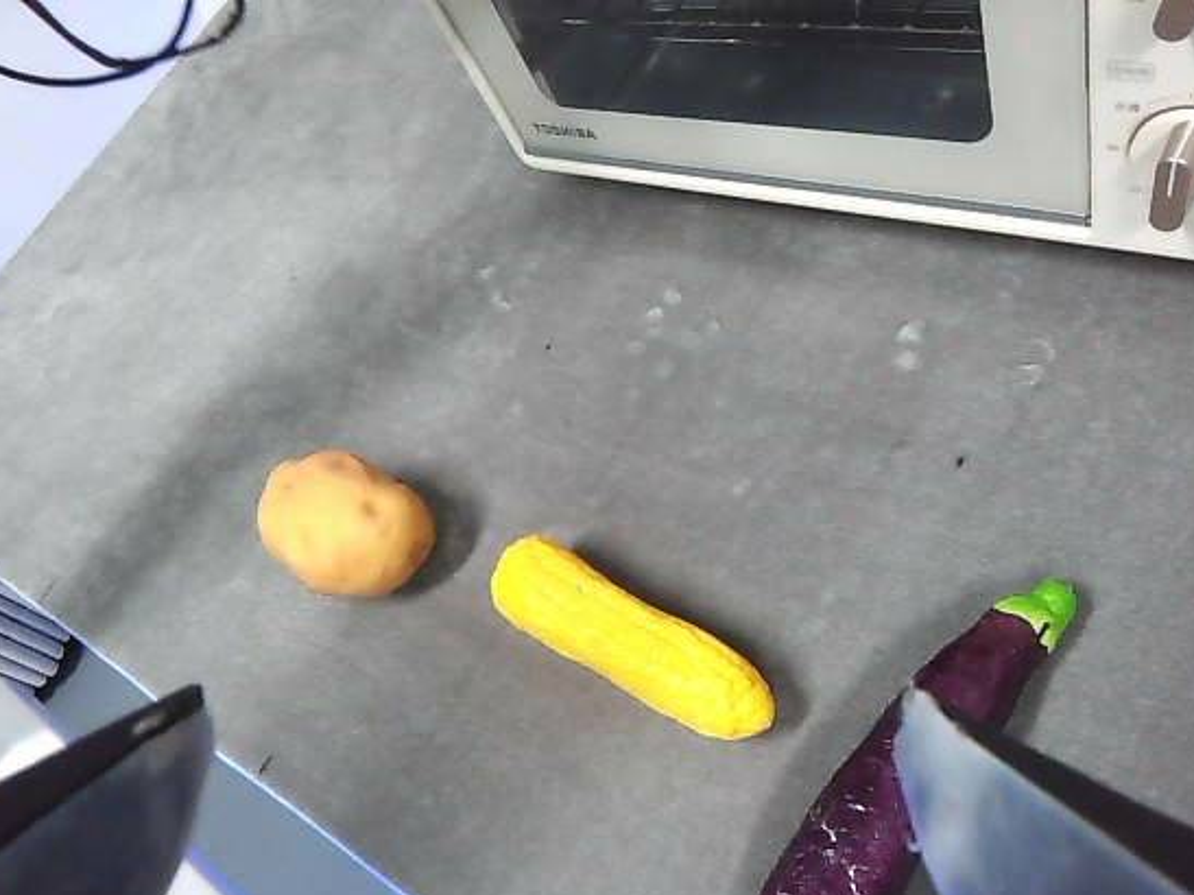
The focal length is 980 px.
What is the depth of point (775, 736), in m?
0.361
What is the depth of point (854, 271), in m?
0.448
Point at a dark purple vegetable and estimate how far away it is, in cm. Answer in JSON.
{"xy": [834, 889], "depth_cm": 29.4}
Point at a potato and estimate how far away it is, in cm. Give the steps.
Position in the image: (345, 524)
Edges: (304, 581), (379, 469)
Apparent size = √((379 - 304)² + (581 - 469)²) = 135 px
Physical size ≈ 6.1 cm
Depth = focal length × physical size / apparent size = 980 × 6.1 / 135 = 44.3 cm
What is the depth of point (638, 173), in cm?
49.3
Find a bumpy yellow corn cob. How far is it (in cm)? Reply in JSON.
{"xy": [669, 664], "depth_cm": 35.7}
